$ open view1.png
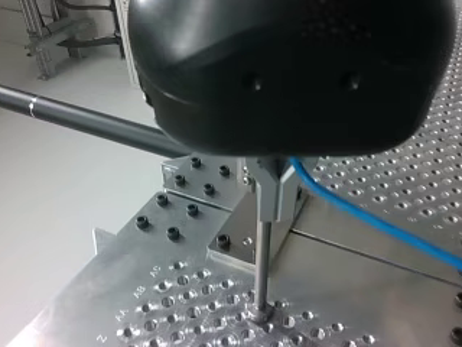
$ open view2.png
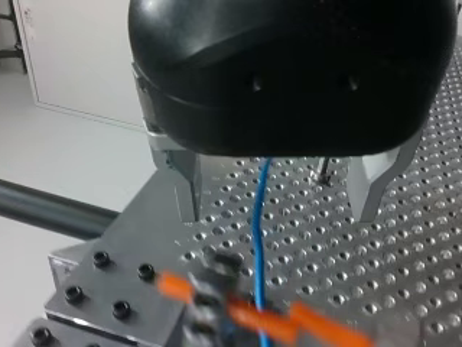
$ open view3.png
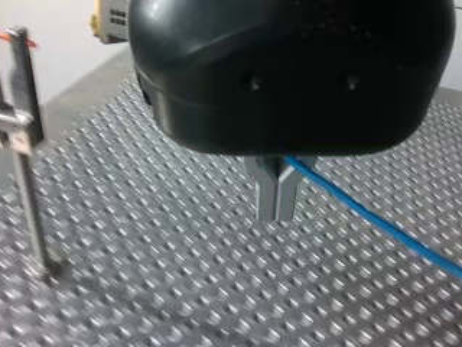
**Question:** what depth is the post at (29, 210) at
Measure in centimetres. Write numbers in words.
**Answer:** twenty-seven centimetres

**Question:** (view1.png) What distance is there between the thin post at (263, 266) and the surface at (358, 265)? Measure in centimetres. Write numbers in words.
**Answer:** ten centimetres

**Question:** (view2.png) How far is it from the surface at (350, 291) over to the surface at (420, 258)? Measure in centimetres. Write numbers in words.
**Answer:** seven centimetres

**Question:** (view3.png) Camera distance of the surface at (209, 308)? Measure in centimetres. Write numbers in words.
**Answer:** thirty centimetres

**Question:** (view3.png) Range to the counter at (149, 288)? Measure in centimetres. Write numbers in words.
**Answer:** thirty-one centimetres

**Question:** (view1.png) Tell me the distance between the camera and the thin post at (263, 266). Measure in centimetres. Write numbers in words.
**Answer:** twenty-six centimetres

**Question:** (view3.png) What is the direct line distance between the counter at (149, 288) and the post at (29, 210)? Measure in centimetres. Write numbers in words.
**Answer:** nine centimetres

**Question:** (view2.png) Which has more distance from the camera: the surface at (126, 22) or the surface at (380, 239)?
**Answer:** the surface at (126, 22)

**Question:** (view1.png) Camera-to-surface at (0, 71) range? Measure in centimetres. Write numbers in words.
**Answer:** two hundred fifteen centimetres

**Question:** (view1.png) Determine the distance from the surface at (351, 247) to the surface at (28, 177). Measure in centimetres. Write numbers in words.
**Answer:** one hundred forty-four centimetres

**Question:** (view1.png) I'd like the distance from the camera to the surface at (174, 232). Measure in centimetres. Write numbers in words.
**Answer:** thirty-five centimetres

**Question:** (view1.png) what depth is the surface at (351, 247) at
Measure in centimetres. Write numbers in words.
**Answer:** thirty-four centimetres

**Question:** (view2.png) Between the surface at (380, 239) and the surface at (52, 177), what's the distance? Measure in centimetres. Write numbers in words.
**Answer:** one hundred thirty-one centimetres

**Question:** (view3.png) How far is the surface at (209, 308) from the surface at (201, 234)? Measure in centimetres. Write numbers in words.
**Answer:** seven centimetres

